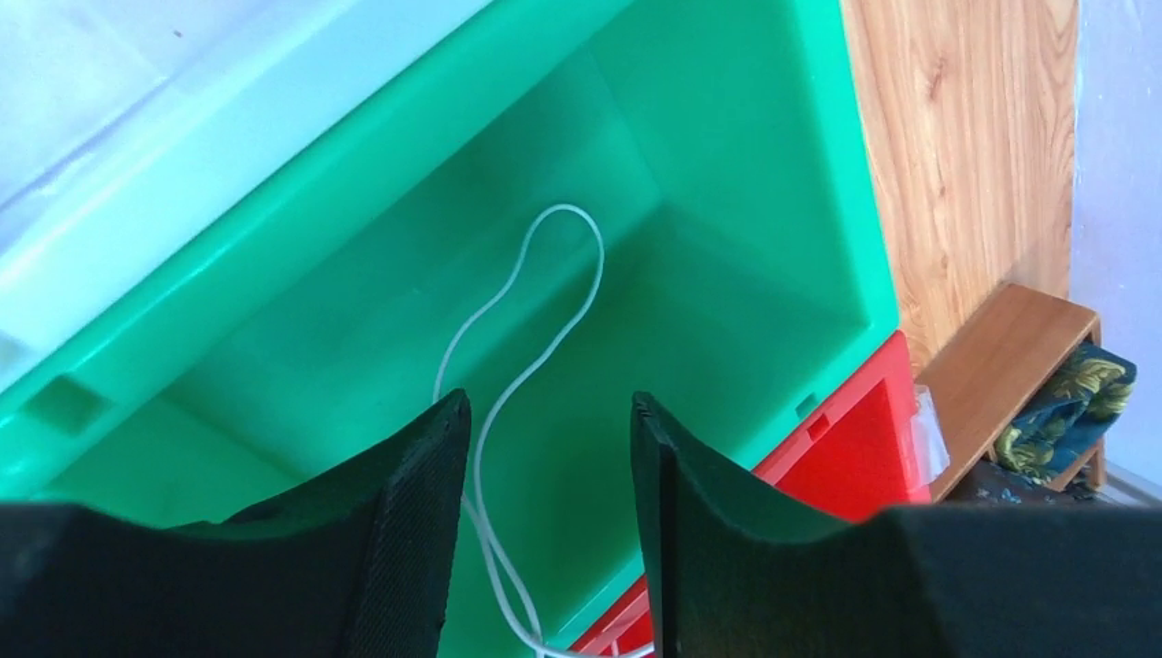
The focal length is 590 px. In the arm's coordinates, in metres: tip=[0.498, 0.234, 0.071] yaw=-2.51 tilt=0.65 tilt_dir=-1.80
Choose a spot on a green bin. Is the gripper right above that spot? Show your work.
Green bin: at (659, 113)
Where the gripper would land: (484, 332)
Gap right in the picture ≈ 0.044 m
Gap up in the picture ≈ 0.064 m
Picture right, in the arm's axes = (cos(yaw), sin(yaw)) = (cos(-2.51), sin(-2.51)) = (-0.807, -0.590)
Picture up, in the arm's axes = (-sin(yaw), cos(yaw)) = (0.590, -0.807)
Move = gap right · picture right + gap up · picture up = 0.044 · (-0.807, -0.590) + 0.064 · (0.590, -0.807) = (0.002, -0.078) m
Goal = tip + move = (0.498, 0.234) + (0.002, -0.078) = (0.500, 0.156) m
Length of the move = √(0.002² + (-0.078)²) = 0.078 m
Lined up (within 0.02 m)? 0.078 ≥ 0.02, so no
